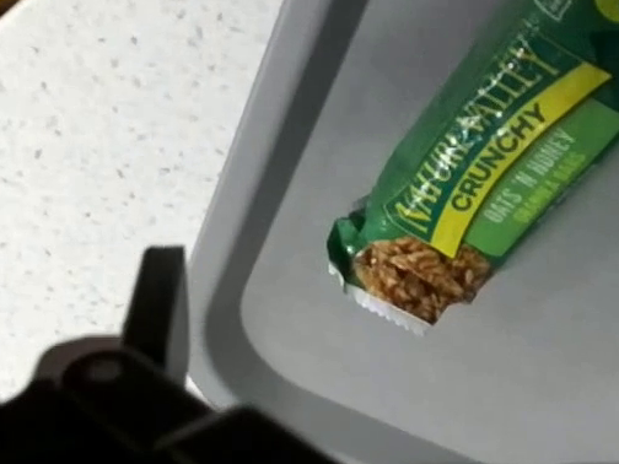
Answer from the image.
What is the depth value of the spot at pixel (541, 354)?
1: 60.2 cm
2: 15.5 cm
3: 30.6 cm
3

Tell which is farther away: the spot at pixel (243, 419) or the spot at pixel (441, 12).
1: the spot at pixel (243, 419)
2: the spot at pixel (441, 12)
2

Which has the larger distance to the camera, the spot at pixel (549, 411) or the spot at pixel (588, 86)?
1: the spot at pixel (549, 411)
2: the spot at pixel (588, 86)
1

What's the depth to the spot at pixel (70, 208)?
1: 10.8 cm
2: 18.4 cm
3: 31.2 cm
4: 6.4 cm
3

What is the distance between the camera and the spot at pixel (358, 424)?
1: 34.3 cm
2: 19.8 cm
1

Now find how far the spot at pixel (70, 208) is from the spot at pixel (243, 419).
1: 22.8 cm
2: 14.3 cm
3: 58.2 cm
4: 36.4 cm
1

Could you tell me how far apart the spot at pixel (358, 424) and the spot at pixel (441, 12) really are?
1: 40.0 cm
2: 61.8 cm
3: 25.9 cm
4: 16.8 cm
4

